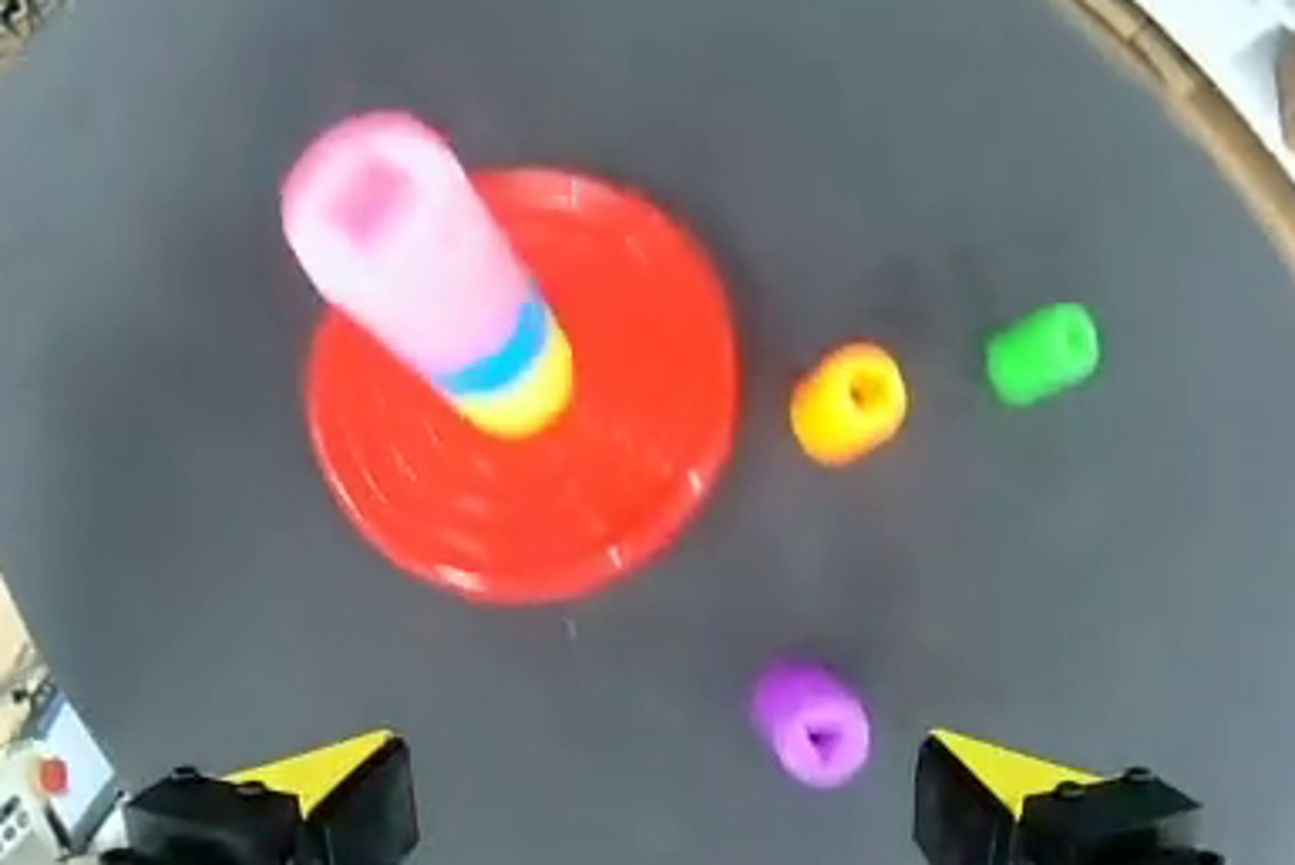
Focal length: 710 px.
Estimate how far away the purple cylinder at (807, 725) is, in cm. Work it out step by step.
True span ≈ 3.2 cm
Endpoints: (772, 752), (850, 694)
Span in pixels = √((850 − 772)² + (752 − 694)²) = 97 px
Distance from the camera = focal length × true span ÷ span in pixels = 710 × 3.2 ÷ 97 = 23.4 cm
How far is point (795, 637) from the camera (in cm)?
27.6
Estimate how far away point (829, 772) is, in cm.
21.9
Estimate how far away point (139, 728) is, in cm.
25.9
